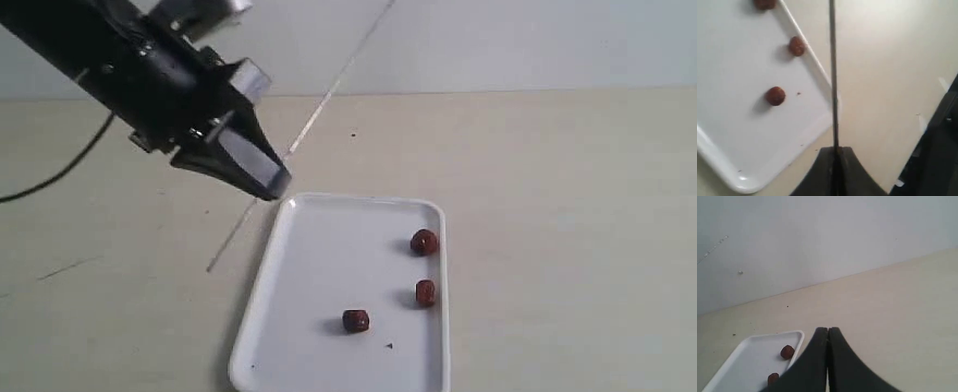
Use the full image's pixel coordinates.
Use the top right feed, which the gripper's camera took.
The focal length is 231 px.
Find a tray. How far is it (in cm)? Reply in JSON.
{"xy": [725, 61], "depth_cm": 27.3}
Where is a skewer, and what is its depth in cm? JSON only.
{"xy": [832, 71], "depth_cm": 35.8}
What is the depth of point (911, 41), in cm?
47.6
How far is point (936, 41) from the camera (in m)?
0.526
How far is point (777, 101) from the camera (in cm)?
29.0
